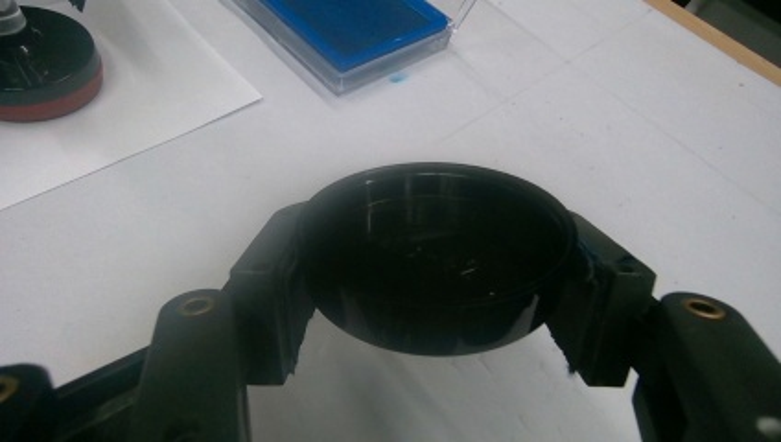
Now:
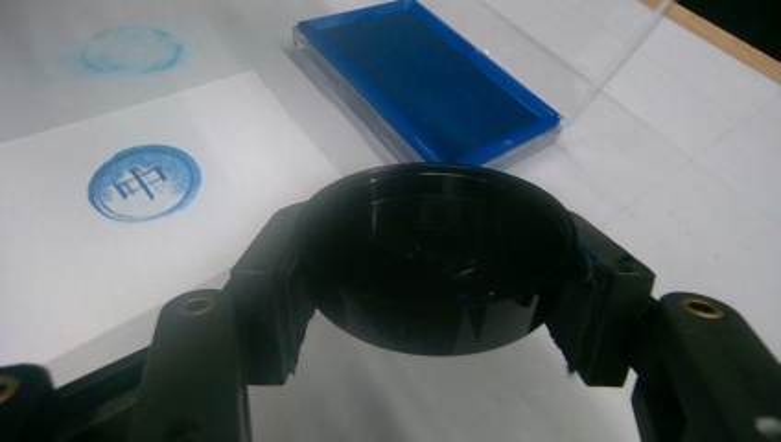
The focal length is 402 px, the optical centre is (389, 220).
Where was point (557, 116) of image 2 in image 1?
[445, 19]
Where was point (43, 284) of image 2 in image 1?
out of view
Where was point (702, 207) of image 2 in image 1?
[574, 98]
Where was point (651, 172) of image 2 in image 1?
[532, 71]
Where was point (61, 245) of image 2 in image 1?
out of view
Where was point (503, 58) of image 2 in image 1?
out of view
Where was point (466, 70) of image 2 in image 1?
out of view
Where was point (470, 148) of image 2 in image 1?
[364, 45]
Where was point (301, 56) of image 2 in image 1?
out of view
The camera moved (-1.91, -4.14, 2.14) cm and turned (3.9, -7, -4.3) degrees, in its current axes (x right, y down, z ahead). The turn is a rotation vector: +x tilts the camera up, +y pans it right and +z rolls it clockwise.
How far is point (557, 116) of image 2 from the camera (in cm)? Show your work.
Same point in image 1: (445, 19)
Lens distortion: small
Corrected for the turn = (445, 19) rotated by (-3.9, 7, 4.3) degrees = (508, 54)
Disparity in y = 54 − 116 = -62 px
Pixels from centre = 54 − 220 = -166 px
Depth = (focal length × move down − pixels from centre × move ahead) / disparity = (402 × (-4.14) − (-166) × 2.14) / (-62) = (-1664.28 − (-355.24)) / (-62) = -1309.04 / (-62) = 21.1 cm
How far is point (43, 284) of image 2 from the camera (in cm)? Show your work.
Same point in image 1: out of view, so can't triangulate
Depth by eye ≈ 13.8 cm
